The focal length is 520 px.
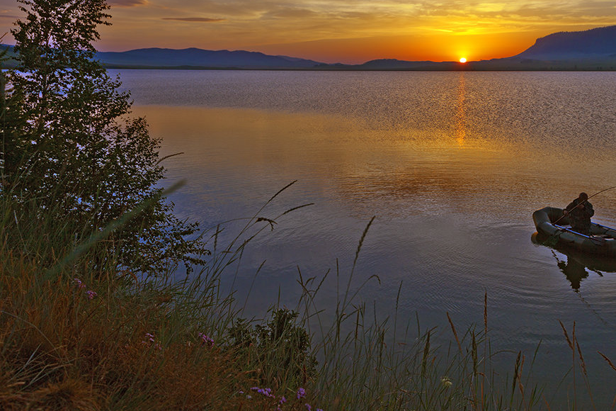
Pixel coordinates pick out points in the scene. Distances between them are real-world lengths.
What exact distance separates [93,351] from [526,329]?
17683mm

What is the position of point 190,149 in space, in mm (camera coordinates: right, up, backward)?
(-11485, 5536, -52312)

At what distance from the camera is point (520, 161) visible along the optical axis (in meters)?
46.7

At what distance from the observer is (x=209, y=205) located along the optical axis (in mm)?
32532

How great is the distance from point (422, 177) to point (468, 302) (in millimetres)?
21822

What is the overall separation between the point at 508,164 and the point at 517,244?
22.2 metres

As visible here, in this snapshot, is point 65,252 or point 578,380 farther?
point 578,380

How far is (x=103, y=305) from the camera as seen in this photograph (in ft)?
10.3

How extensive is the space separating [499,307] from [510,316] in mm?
847

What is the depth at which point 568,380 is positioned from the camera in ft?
45.7

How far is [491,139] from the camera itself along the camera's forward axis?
6185 cm

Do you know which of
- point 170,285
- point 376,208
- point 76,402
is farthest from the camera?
point 376,208

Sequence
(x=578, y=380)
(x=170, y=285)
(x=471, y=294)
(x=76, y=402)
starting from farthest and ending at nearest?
(x=471, y=294) → (x=578, y=380) → (x=170, y=285) → (x=76, y=402)

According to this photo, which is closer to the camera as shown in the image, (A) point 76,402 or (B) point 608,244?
(A) point 76,402

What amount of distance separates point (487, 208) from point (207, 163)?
24090 mm

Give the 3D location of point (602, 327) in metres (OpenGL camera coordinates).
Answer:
(10.50, -4.34, -17.82)

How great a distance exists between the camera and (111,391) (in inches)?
98.9

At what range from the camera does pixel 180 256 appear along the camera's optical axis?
19750mm

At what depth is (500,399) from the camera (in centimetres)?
517

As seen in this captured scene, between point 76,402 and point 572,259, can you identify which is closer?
point 76,402

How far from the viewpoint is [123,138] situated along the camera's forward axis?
24704 millimetres

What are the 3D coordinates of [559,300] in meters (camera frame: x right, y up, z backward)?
(10.08, -3.79, -20.14)

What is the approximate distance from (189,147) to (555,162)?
35229 millimetres
